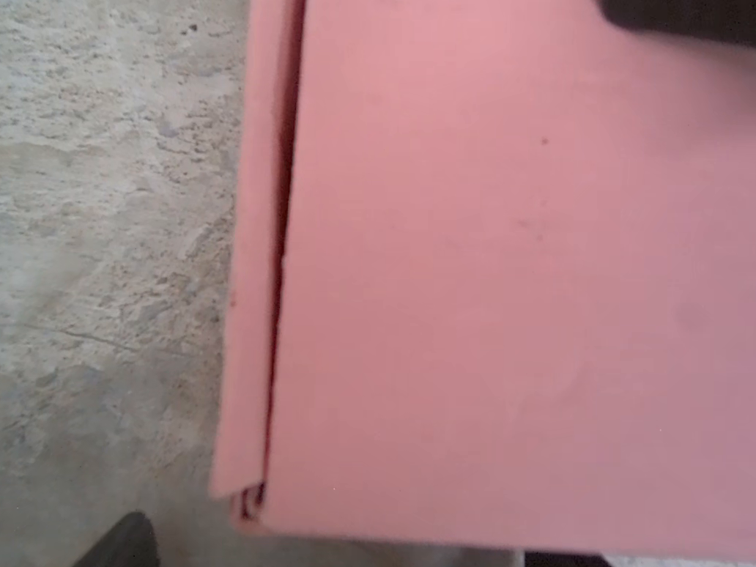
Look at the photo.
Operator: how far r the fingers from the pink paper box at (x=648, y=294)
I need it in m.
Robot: 0.069m
